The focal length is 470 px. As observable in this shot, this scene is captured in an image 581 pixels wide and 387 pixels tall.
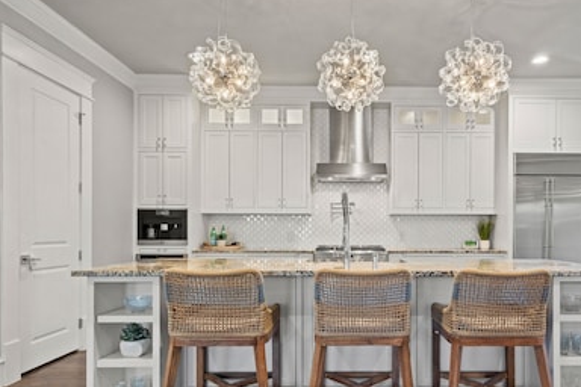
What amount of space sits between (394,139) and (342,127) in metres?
0.61

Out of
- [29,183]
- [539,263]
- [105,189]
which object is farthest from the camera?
[105,189]

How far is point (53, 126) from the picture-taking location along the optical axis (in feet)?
13.7

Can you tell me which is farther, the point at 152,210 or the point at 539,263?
the point at 152,210

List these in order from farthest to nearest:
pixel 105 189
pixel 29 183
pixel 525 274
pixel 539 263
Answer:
1. pixel 105 189
2. pixel 29 183
3. pixel 539 263
4. pixel 525 274

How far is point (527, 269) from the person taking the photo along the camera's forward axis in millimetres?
2127

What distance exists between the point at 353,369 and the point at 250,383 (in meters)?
0.63

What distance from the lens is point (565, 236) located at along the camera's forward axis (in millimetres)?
4794

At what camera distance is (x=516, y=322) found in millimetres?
2097

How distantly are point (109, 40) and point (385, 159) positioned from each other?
312 centimetres

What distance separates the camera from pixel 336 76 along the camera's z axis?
2577mm

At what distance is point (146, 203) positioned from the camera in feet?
18.0

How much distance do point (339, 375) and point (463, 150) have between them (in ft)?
11.8

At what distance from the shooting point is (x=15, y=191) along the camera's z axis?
3.66 m

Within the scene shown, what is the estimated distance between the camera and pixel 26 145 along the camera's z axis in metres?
3.84

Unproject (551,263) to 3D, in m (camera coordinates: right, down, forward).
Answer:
(1.63, 0.44, 2.73)

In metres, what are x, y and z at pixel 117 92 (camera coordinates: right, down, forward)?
(-1.76, -1.02, 5.24)

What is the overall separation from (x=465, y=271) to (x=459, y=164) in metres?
3.42

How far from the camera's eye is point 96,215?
4697 millimetres

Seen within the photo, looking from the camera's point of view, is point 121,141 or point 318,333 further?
point 121,141

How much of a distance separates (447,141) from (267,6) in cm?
266

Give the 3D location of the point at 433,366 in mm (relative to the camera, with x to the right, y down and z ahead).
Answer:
(836, 1012, 2588)

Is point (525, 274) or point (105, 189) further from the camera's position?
point (105, 189)
